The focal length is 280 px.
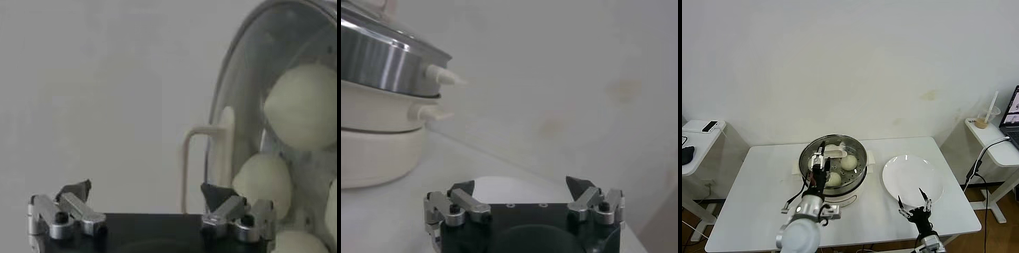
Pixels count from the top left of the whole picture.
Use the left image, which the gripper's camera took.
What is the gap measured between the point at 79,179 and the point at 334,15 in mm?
489

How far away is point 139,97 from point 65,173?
209 mm

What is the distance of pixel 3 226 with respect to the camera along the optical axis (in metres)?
0.532

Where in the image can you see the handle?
[225,144]

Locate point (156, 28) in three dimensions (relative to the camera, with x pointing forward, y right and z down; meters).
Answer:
(0.539, -0.024, -0.190)

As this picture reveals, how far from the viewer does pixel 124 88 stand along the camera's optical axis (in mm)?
545

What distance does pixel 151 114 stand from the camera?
1.832 ft

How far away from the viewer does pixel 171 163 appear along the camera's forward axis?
56.6 cm

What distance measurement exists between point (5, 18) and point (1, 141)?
23.2 centimetres

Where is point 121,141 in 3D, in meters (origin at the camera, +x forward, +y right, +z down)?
(0.554, -0.094, 0.030)

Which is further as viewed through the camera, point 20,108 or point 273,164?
point 20,108

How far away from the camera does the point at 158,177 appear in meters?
0.565

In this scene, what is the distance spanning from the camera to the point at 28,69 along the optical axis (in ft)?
1.648

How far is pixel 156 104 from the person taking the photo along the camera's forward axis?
21.90 inches

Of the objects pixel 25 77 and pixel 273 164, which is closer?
pixel 273 164

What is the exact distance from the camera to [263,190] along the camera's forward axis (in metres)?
0.305

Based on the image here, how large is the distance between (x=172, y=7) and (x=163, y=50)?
86 millimetres

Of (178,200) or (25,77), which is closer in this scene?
(25,77)
